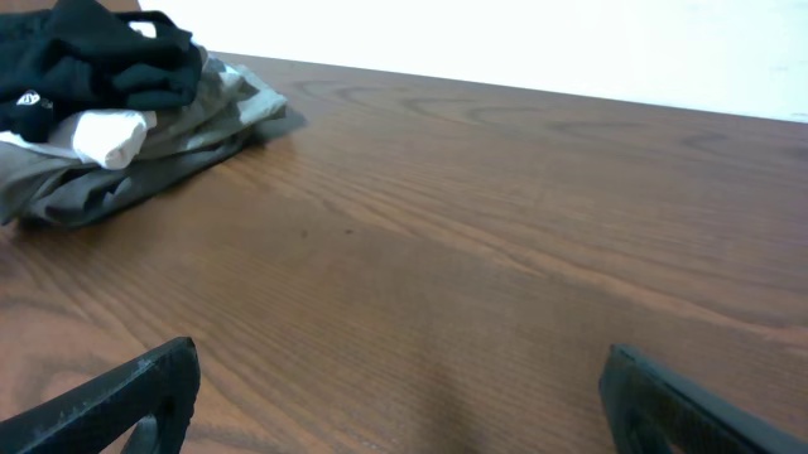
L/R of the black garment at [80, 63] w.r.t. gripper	left
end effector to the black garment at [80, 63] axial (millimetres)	305
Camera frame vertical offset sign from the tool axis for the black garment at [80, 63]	up
